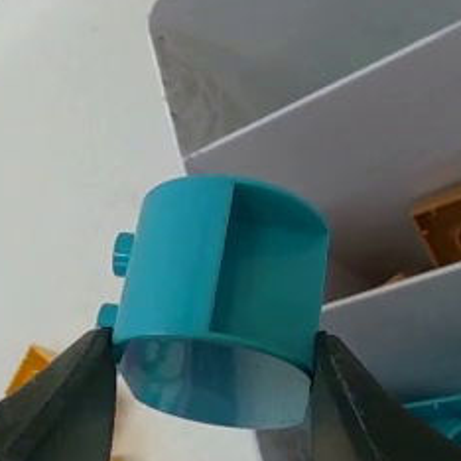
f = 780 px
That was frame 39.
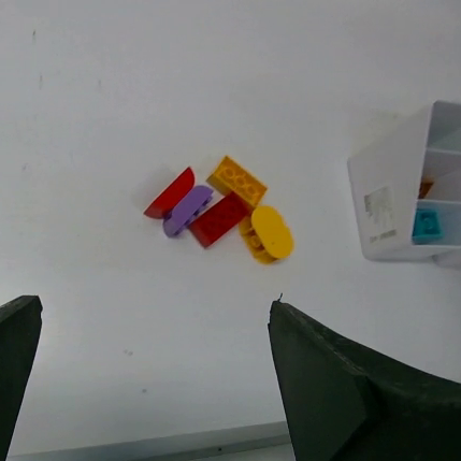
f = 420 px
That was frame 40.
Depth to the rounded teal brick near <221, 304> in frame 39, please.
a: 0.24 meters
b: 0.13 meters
b
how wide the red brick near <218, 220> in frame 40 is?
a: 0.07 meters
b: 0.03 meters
b
